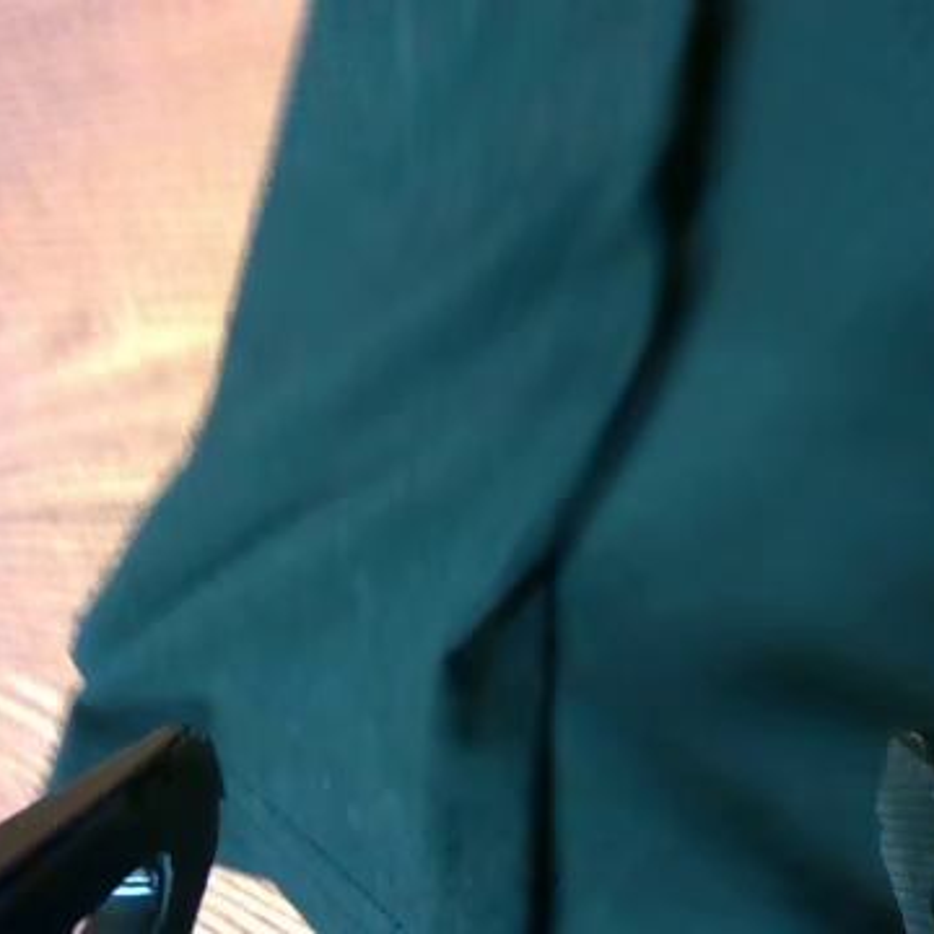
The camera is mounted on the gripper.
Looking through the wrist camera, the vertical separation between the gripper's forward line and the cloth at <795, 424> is 1.8 centimeters up.
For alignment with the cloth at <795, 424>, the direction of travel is right.
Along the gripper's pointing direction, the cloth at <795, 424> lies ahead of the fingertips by 6.2 centimeters.
